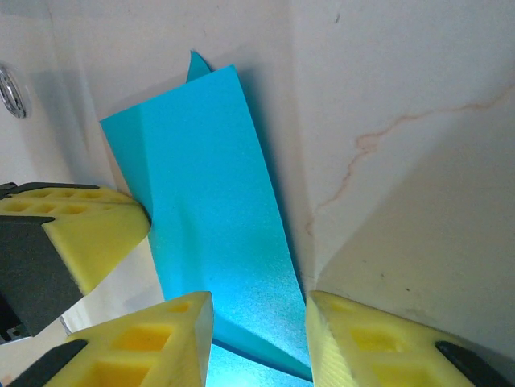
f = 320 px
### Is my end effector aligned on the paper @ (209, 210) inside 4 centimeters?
Yes.

